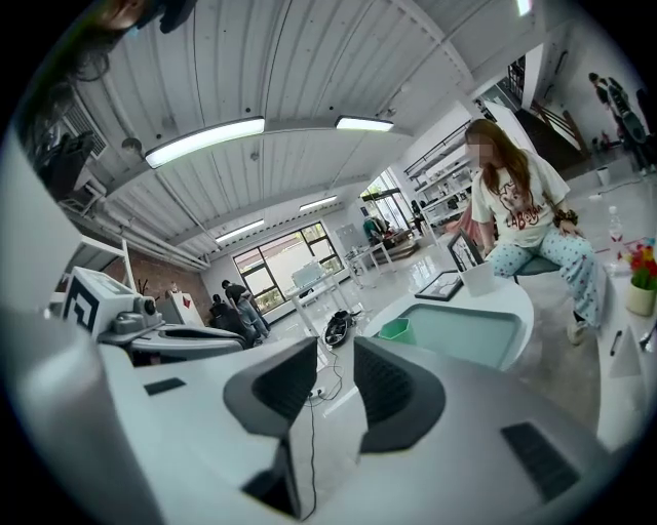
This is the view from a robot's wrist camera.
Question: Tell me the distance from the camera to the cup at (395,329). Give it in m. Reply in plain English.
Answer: The depth is 0.32m.

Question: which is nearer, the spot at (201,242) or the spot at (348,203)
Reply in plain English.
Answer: The spot at (201,242) is in front.

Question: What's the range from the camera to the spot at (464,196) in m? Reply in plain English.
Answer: Roughly 2.49m.

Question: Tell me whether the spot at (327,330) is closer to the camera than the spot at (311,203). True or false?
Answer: True.

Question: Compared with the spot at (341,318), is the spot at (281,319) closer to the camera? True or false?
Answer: False.

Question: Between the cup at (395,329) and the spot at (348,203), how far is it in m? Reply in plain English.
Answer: Approximately 5.01m.

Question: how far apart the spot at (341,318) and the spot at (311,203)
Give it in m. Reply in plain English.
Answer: It comes to 2.92m.

